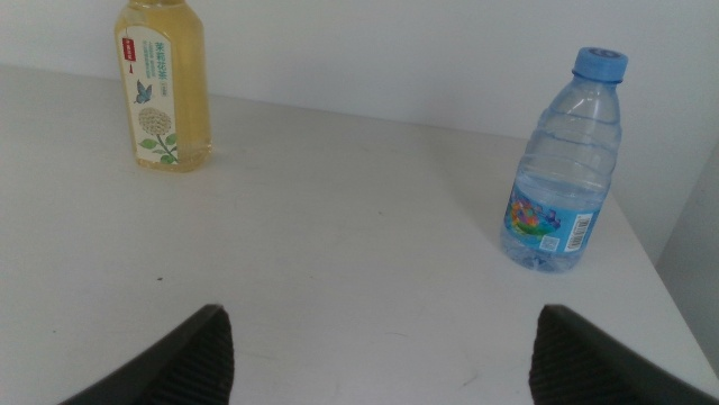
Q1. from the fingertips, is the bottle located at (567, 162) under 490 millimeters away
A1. yep

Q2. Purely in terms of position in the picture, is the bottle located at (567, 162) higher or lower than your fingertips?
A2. higher

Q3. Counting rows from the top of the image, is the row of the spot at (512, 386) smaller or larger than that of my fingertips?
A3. larger

